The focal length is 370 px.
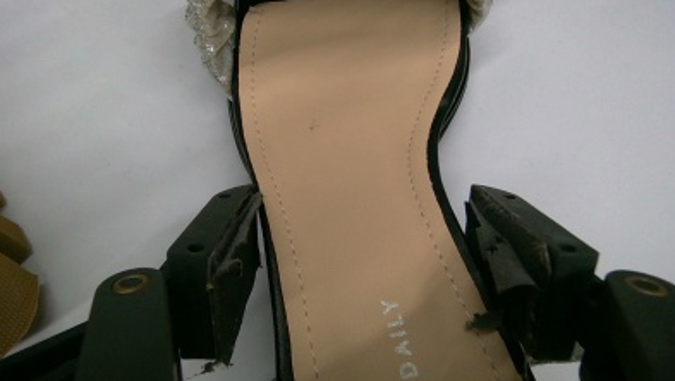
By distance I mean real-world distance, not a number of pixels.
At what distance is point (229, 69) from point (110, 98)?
49 mm

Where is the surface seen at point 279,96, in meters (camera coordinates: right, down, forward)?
(-0.019, -0.030, 0.121)

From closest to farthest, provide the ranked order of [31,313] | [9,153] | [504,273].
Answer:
1. [504,273]
2. [31,313]
3. [9,153]

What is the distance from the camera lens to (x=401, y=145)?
4.40 inches

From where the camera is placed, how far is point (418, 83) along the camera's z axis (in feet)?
0.41

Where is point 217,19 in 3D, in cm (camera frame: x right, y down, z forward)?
(-3.7, -5.3, 11.4)

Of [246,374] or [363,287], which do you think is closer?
[363,287]

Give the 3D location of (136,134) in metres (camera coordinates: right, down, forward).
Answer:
(-0.072, -0.020, 0.132)

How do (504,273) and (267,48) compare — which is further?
(267,48)

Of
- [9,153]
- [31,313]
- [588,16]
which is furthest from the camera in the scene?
[588,16]

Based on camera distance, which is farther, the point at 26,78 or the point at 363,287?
the point at 26,78

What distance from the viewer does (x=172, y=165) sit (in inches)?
5.11

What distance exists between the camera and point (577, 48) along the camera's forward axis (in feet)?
0.49

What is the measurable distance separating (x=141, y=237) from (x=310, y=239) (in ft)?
0.22

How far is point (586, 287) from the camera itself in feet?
0.21

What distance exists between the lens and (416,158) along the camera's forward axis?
0.11m

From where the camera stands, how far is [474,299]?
0.07m

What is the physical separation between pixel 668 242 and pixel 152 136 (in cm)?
18.6

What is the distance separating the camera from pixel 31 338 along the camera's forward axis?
0.11 metres

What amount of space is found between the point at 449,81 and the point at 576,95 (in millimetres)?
59

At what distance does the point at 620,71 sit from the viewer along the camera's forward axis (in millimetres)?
149

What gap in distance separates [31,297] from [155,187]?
47mm

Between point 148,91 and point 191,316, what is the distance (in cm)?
10.2
